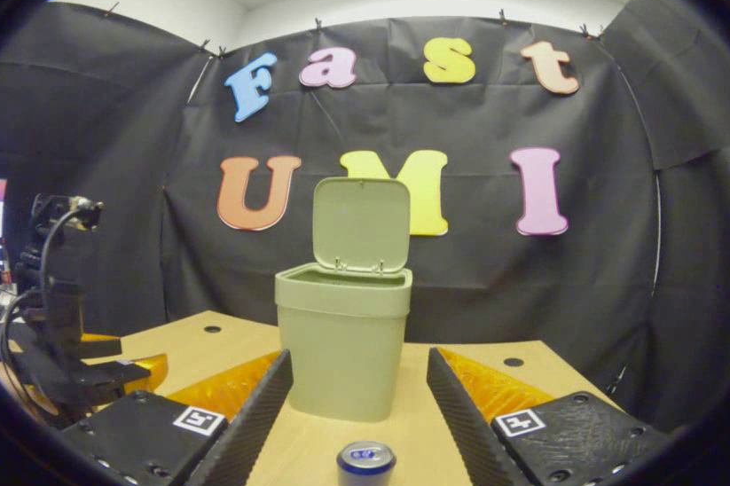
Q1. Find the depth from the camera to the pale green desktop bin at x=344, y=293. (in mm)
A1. 373mm

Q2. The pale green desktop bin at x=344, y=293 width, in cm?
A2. 19.3cm

